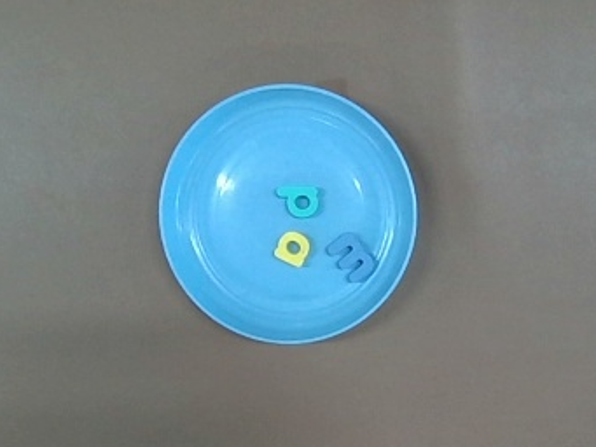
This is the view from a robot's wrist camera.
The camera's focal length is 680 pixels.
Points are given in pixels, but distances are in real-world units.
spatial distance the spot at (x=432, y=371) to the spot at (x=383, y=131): 0.194 m
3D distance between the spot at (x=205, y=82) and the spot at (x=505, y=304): 0.295 m
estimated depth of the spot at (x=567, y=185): 0.517 m
